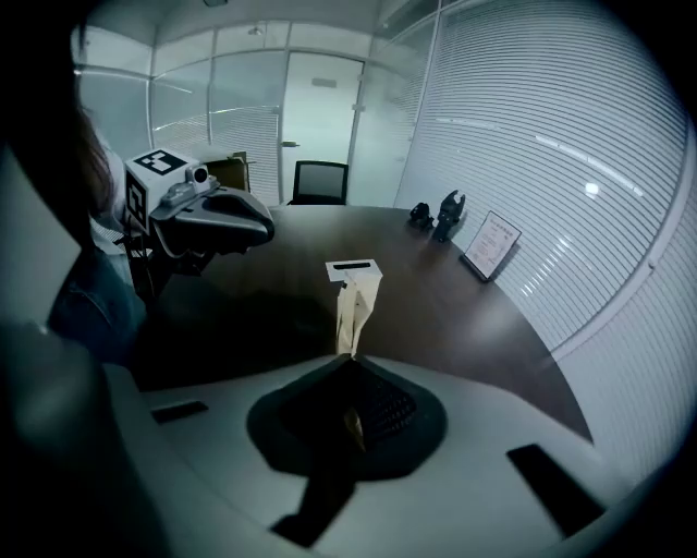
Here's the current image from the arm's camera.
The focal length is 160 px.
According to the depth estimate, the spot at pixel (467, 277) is 55.4 centimetres from the camera.
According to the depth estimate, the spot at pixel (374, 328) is 35.3 centimetres from the camera.
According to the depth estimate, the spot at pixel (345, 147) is 198.2 centimetres from the camera.
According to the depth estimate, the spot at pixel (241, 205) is 15.7 centimetres from the camera.
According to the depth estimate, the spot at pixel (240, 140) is 154.5 centimetres from the camera.
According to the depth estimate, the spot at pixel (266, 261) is 46.6 centimetres from the camera.
